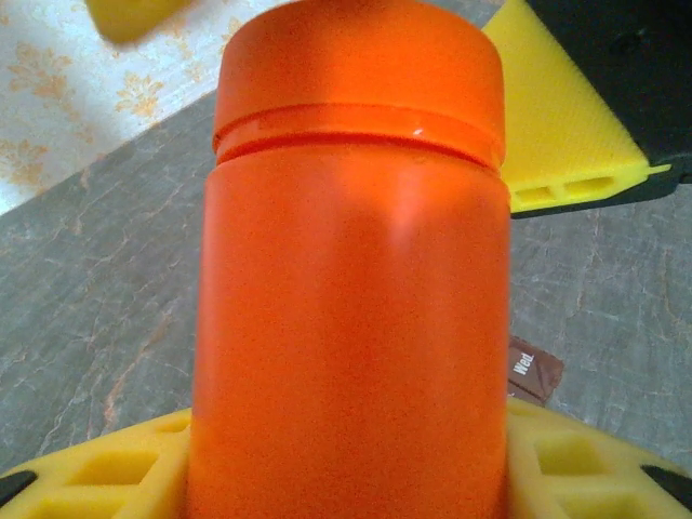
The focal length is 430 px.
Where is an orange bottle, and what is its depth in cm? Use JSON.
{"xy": [351, 368], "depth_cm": 5.6}
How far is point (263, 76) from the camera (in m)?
0.06
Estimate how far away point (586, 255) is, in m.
0.32
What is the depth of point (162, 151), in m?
0.47
